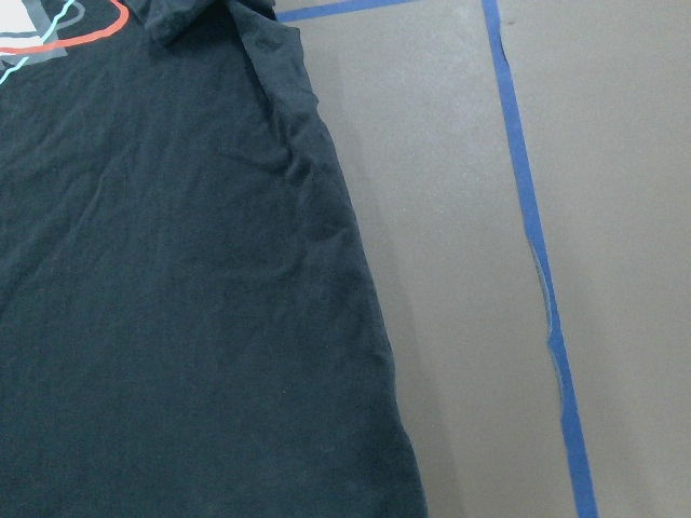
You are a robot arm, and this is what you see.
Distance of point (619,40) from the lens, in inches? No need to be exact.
13 inches
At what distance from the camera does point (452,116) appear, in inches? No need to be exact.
13 inches
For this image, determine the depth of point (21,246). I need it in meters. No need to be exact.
0.34 meters
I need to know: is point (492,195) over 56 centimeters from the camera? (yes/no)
No
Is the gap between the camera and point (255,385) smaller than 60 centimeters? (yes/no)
Yes
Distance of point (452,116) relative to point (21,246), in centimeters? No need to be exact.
30 centimeters
